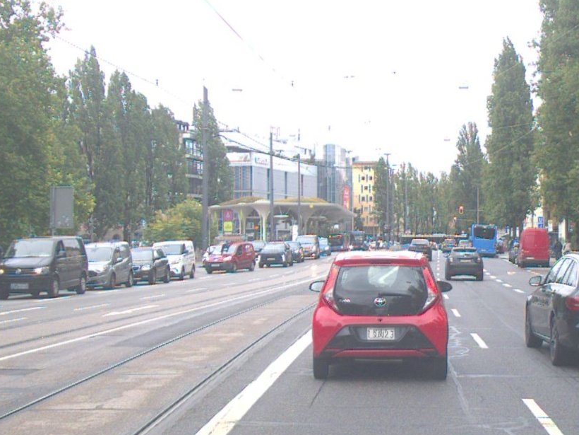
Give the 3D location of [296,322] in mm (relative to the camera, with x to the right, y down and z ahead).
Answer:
(142, 2062, 23682)

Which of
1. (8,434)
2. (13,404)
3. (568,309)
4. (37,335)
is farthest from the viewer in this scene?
(37,335)

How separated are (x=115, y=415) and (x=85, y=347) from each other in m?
7.11

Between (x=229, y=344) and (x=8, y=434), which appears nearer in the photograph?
(x=8, y=434)

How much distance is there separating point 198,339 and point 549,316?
23.6ft

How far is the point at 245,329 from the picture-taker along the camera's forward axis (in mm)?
21488

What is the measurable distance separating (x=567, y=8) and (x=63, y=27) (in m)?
33.2

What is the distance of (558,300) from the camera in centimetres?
1367

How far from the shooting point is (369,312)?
12721 millimetres

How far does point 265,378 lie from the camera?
13.5 meters

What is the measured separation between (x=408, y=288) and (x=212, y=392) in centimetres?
248

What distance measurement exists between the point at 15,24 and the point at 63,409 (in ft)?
210

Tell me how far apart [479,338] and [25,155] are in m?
55.9

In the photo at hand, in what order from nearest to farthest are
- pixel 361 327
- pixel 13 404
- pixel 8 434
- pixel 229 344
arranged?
pixel 8 434, pixel 13 404, pixel 361 327, pixel 229 344

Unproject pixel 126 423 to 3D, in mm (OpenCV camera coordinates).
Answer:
(-1417, 1717, 10139)

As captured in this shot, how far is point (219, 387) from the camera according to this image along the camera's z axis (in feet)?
41.7

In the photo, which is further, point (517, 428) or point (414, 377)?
point (414, 377)

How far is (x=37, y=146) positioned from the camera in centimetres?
7246

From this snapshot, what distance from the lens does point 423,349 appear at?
41.7 ft

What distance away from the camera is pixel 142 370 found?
14.6 meters

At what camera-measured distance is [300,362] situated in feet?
50.2

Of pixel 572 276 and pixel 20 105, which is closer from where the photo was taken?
pixel 572 276

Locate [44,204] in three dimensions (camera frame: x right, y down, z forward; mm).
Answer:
(-14422, -676, 69420)
